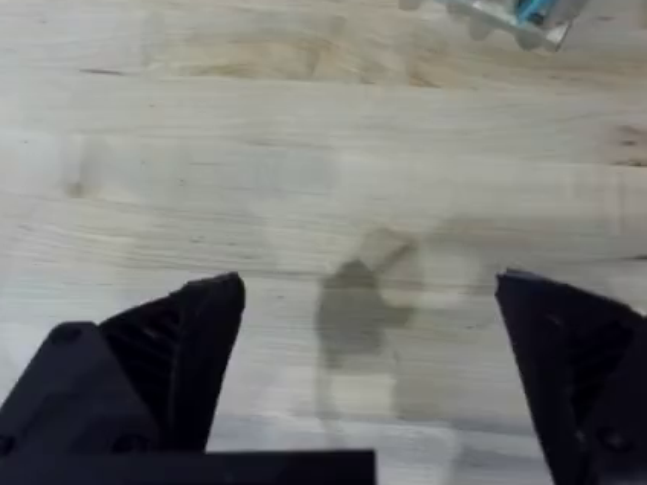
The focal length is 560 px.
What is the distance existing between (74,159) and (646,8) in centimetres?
40.2

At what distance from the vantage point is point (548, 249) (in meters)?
0.354

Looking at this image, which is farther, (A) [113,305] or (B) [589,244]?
(A) [113,305]

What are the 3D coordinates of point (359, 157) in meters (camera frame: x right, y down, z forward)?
(0.025, -0.057, 0.377)

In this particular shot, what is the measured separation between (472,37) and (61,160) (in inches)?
11.71

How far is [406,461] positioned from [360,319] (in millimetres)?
98

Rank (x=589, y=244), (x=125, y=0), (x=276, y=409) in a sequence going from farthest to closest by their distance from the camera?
(x=125, y=0) > (x=276, y=409) > (x=589, y=244)

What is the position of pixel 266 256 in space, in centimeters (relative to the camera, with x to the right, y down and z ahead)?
(-3.8, 1.0, 38.4)

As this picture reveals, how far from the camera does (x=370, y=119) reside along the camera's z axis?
37.7 centimetres

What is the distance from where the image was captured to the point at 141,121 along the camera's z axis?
1.318 ft

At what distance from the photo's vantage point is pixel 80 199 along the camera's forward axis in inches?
16.00

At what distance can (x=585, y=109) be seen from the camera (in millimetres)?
354

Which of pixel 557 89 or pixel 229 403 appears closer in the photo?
pixel 557 89

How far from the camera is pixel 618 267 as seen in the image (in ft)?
1.139

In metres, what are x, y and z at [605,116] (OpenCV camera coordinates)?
(0.184, -0.082, 0.352)

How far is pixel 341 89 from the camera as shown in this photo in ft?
1.249

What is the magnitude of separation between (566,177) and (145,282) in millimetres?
293

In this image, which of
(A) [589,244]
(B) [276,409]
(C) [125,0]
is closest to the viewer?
(A) [589,244]

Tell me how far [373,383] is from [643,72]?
0.888 feet

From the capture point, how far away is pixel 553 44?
350 mm

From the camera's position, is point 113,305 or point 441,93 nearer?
point 441,93

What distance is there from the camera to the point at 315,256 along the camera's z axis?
1.242 ft

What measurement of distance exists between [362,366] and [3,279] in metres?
0.261
